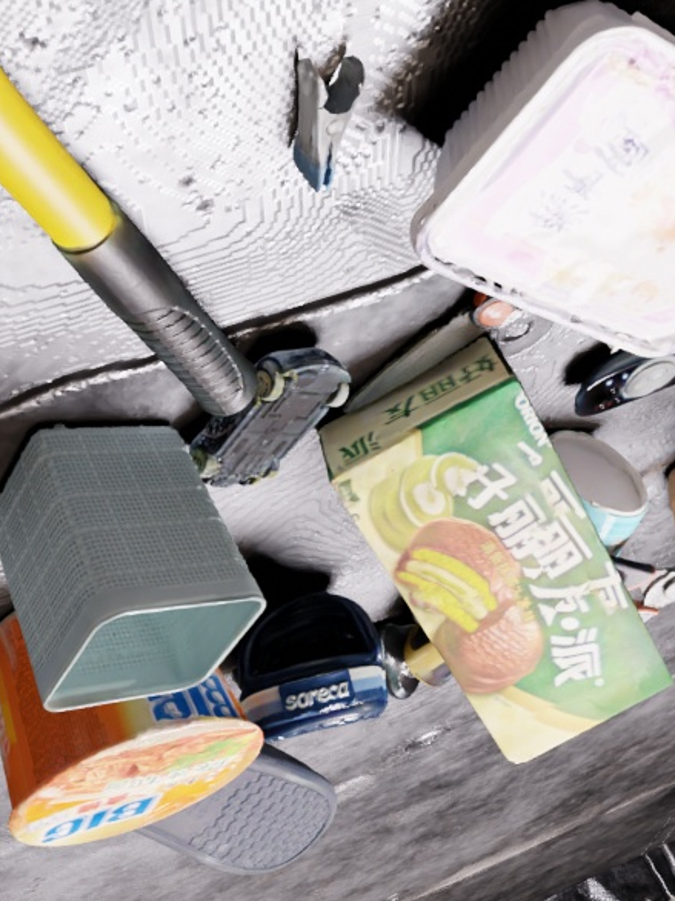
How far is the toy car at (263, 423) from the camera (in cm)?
70.8
